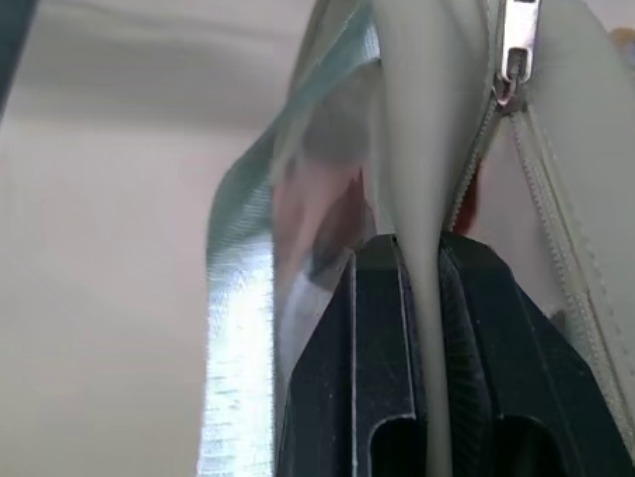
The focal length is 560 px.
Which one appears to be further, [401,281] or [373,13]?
[373,13]

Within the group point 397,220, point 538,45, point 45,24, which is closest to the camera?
point 397,220

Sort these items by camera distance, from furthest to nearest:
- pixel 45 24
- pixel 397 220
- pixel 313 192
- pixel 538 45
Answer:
pixel 45 24
pixel 313 192
pixel 538 45
pixel 397 220

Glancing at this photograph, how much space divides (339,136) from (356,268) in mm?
60

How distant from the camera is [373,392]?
6.0 cm

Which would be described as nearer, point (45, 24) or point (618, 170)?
point (618, 170)

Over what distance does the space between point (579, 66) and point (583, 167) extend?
0.094 ft

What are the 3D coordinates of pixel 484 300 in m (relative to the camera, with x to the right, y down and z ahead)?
(0.021, 0.008, 0.069)

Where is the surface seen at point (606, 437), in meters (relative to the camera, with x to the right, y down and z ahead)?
(0.030, 0.021, 0.056)

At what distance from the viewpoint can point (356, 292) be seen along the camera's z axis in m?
0.072

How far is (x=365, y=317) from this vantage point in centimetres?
6.8

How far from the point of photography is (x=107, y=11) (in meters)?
0.322

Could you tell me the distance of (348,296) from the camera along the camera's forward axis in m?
0.073

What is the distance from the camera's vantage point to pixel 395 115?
95mm

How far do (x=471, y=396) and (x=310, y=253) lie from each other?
3.36 inches

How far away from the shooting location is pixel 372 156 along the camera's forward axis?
0.103m

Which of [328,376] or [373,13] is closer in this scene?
[328,376]

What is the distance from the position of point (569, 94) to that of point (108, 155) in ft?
0.709

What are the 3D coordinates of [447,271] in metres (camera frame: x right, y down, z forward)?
(0.018, 0.005, 0.076)

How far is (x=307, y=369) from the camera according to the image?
6.6cm

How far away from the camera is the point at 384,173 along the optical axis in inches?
3.72

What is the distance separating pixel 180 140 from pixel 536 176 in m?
0.218
